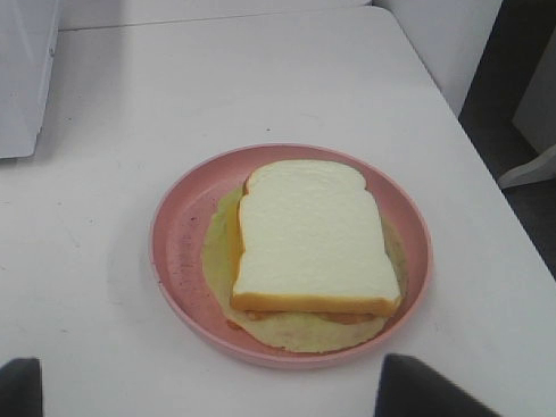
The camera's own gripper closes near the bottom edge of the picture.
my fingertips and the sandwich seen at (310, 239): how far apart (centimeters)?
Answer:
28.6 centimeters
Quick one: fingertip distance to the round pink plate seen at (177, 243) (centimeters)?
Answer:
33.1 centimeters
